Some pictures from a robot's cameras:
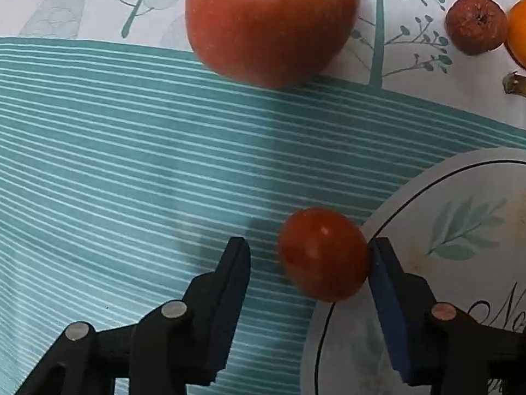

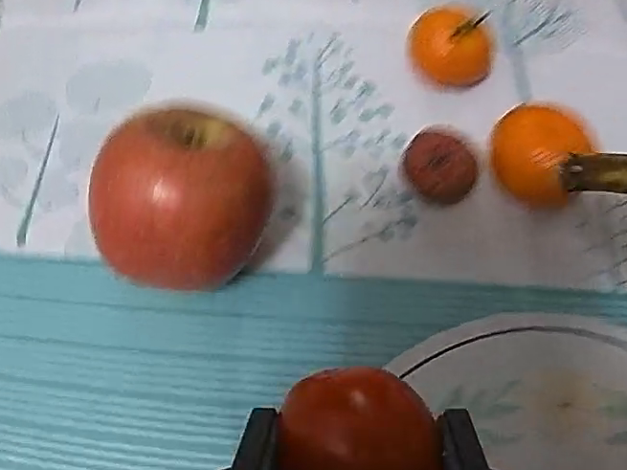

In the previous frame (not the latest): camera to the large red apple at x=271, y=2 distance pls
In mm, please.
The large red apple at x=271, y=2 sits about 95 millimeters away.
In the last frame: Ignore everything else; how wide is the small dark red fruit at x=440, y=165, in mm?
I'd estimate 30 millimeters.
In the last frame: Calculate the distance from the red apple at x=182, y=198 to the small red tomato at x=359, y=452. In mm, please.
Around 107 millimeters, point to point.
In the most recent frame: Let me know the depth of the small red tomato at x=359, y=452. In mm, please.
Somewhere near 101 millimeters.
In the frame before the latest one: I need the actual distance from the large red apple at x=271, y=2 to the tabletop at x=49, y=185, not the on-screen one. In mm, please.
~134 millimeters
